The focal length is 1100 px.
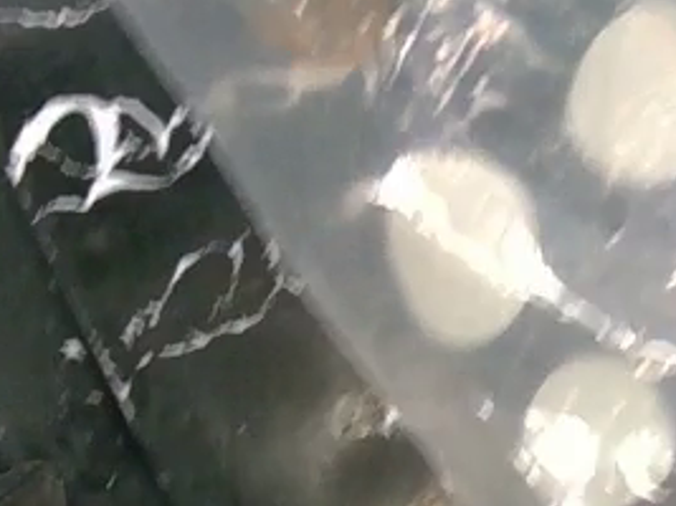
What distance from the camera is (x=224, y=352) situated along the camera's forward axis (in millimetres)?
262

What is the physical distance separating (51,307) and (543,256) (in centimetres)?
12.0

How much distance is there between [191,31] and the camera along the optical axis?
0.913 ft

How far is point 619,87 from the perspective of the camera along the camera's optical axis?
28.5 cm

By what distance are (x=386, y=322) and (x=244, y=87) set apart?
0.223 ft

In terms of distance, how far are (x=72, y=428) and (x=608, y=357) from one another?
0.13 metres

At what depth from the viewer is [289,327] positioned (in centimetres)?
26.6

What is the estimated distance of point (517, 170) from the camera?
280 mm

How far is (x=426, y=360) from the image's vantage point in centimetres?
26.9

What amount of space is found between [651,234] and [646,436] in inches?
2.04

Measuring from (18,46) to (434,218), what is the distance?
10.8 centimetres

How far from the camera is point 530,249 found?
0.28 metres

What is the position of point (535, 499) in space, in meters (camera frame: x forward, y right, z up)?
(0.266, 0.049, -0.061)

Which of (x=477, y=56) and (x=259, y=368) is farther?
(x=477, y=56)

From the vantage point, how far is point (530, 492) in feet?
0.87

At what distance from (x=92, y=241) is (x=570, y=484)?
130 millimetres

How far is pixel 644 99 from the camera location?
28.4 cm

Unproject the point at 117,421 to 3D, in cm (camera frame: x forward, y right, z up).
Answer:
(25.8, -5.1, -4.0)

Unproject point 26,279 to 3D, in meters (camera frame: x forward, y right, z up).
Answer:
(0.262, -0.073, -0.007)
